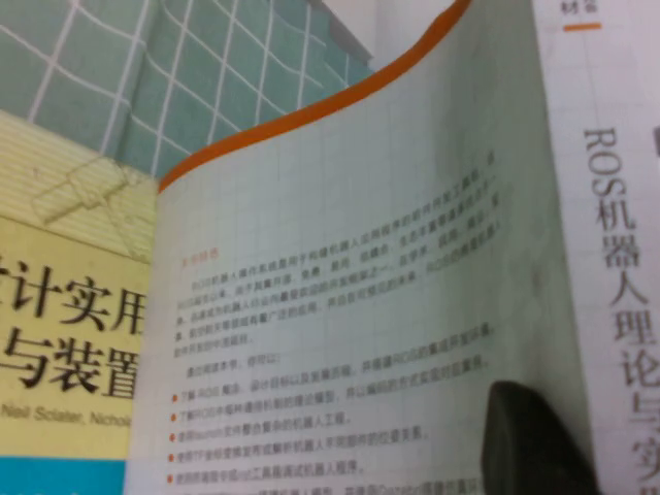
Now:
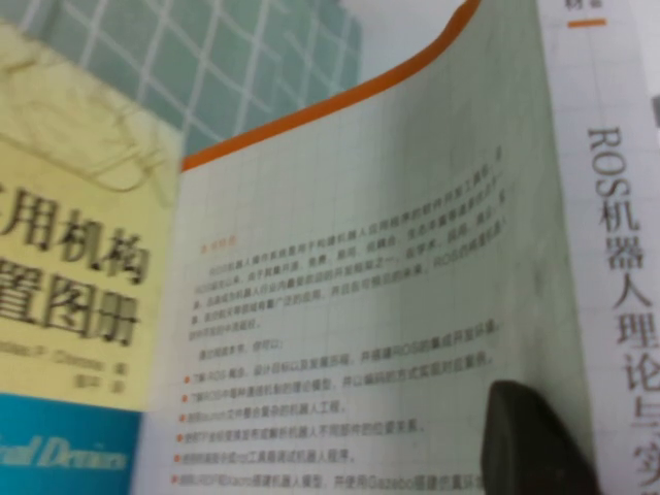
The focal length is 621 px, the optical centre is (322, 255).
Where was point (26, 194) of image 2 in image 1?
[126, 294]
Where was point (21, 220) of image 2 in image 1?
[125, 315]
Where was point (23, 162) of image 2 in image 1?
[120, 268]
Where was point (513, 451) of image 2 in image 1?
on the gripper
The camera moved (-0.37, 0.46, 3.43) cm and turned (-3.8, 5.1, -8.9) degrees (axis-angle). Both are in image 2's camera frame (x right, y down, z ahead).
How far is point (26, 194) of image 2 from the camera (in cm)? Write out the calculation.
In image 1: (126, 294)
Lens distortion: small
Without the rotation = (126, 294) rotated by (3.8, -5.1, 8.9) degrees = (63, 217)
Shift in x = 63 - 26 = 37 px
Pixels from centre = 63 - 322 = -259 px
Depth = (focal length × move right - pixels from centre × move ahead) / shift = (621 × (-0.37) - (-259) × 3.43) / 37 = (-229.77 - (-888.37)) / 37 = 658.6 / 37 = 17.8 cm
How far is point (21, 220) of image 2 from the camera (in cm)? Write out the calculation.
In image 1: (125, 315)
Lens distortion: small
Without the rotation = (125, 315) rotated by (3.8, -5.1, 8.9) degrees = (59, 239)
Shift in x = 59 - 21 = 38 px
Pixels from centre = 59 - 322 = -263 px
Depth = (focal length × move right - pixels from centre × move ahead) / shift = (621 × (-0.37) - (-263) × 3.43) / 38 = (-229.77 - (-902.09)) / 38 = 672.32 / 38 = 17.7 cm
